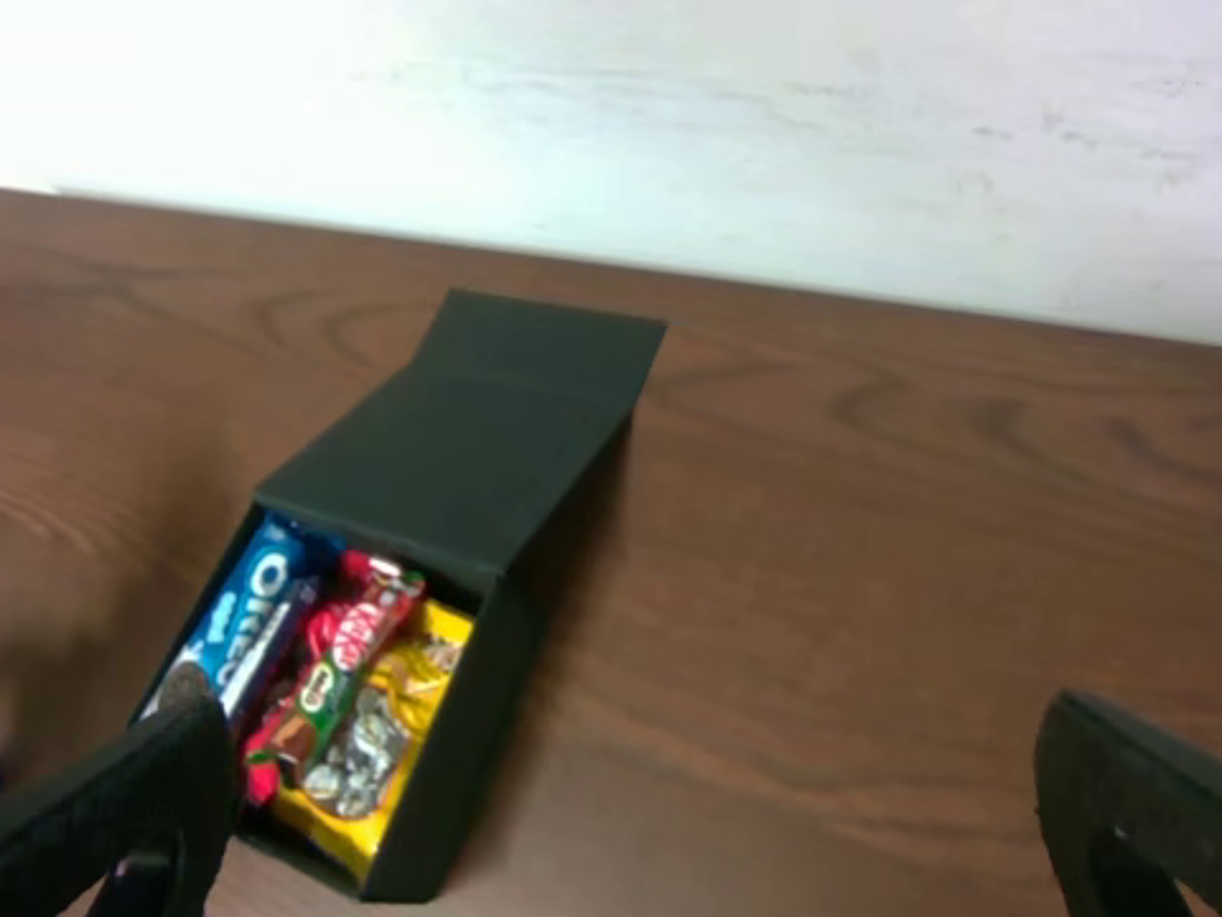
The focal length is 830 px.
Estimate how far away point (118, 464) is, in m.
0.712
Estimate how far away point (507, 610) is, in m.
0.487
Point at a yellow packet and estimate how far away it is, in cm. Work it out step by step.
Location: (339, 806)
Opposite edges: (316, 842), (435, 603)
Apparent size = √((435 − 316)² + (842 − 603)²) = 267 px
Actual size ≈ 14.9 cm
Distance from the camera = focal length × actual size ÷ apparent size = 830 × 14.9 ÷ 267 = 46.3 cm
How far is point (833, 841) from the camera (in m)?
0.440
